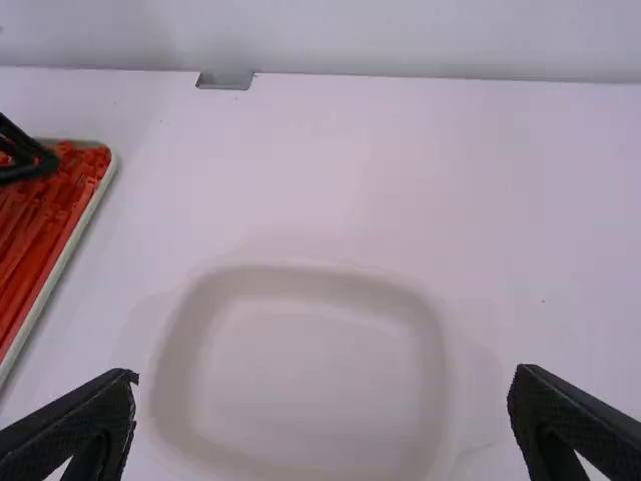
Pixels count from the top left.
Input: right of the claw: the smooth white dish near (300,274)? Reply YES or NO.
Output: NO
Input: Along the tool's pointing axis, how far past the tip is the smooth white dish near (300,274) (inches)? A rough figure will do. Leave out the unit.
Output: 7
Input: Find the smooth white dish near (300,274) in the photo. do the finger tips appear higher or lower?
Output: lower
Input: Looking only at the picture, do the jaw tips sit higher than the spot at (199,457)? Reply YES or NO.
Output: YES
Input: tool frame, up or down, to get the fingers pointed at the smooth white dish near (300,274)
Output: down
